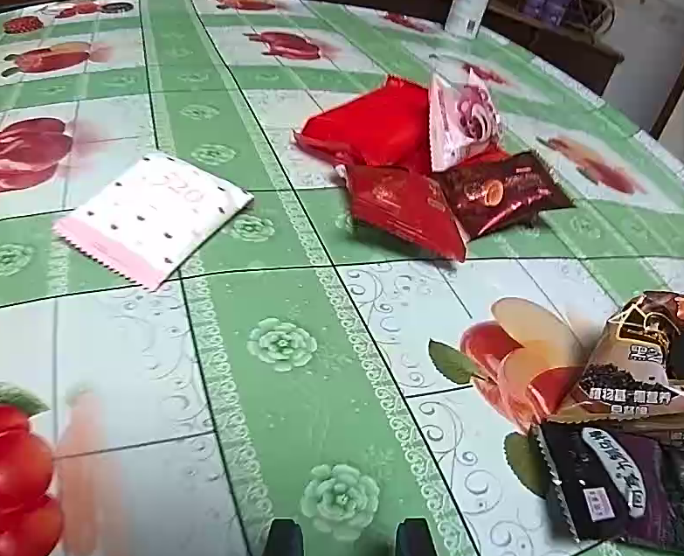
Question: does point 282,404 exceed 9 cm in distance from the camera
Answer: Yes

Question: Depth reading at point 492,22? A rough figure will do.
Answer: 141 cm

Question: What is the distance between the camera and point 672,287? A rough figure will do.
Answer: 28 cm

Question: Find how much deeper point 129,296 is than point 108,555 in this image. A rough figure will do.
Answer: 7 cm

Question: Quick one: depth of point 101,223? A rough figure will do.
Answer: 20 cm

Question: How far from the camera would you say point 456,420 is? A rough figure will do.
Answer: 17 cm

